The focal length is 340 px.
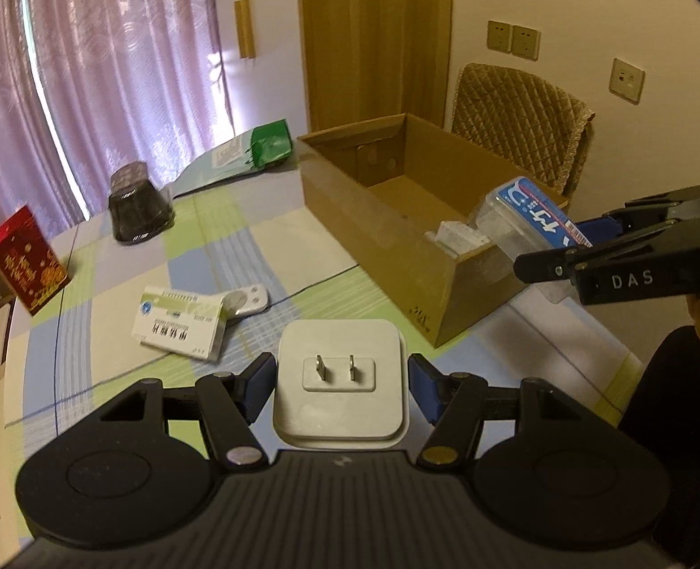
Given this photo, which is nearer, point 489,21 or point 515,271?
point 515,271

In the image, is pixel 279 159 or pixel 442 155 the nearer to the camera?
pixel 442 155

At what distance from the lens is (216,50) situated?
1078 millimetres

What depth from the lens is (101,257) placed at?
0.477m

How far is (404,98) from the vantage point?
858 mm

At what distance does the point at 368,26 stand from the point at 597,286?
83.0 cm

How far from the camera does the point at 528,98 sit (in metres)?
0.660

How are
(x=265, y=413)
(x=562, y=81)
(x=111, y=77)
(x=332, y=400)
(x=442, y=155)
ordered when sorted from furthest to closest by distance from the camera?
(x=111, y=77)
(x=562, y=81)
(x=442, y=155)
(x=265, y=413)
(x=332, y=400)

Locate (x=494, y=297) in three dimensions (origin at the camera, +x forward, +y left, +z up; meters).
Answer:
(0.354, -0.163, -0.015)

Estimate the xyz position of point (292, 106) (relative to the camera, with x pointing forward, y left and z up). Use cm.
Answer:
(79.4, 15.2, 47.3)

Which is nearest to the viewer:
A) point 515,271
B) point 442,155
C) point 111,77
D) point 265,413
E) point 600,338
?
point 515,271

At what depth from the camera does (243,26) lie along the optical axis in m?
0.776

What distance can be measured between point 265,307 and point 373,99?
691 millimetres

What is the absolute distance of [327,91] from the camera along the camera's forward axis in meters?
0.724

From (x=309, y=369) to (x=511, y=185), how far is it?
0.573 feet

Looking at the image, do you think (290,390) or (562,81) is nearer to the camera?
(290,390)

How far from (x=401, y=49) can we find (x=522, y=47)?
33.5cm

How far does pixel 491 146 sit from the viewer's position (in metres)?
0.817

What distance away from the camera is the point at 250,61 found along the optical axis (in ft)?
2.986

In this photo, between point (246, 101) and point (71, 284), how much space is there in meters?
0.982

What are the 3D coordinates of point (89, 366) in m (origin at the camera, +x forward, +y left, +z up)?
(0.331, 0.340, -0.109)

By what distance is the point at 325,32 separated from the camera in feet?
2.012

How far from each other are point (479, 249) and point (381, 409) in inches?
7.67
